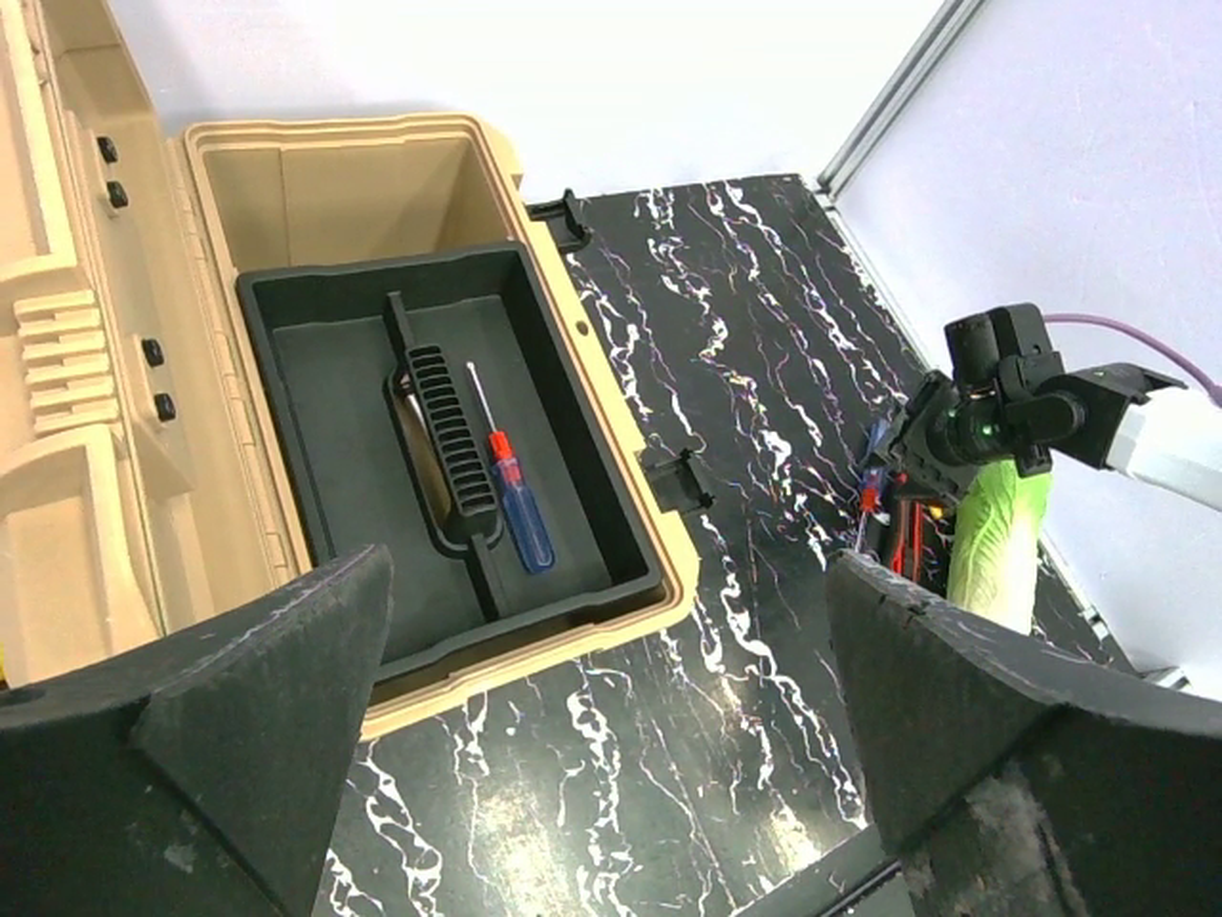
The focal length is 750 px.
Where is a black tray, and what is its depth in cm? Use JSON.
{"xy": [329, 354], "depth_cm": 52.9}
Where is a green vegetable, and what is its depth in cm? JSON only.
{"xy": [995, 554], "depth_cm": 72.2}
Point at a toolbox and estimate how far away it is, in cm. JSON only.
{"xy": [226, 291], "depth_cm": 47.3}
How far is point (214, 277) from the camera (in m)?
0.48
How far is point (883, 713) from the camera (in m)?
0.12
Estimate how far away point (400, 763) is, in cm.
54.9
